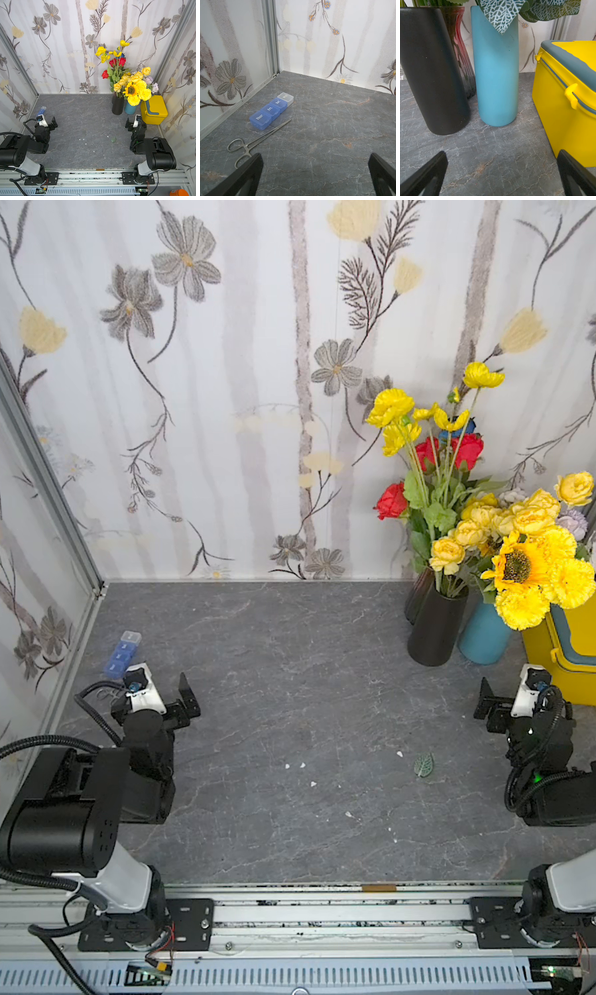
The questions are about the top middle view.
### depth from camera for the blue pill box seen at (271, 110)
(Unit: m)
0.269m

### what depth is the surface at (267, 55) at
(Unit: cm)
46.0cm

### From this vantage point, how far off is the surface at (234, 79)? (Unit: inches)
13.9in

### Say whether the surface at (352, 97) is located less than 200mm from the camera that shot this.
no

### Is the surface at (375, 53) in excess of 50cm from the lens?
no

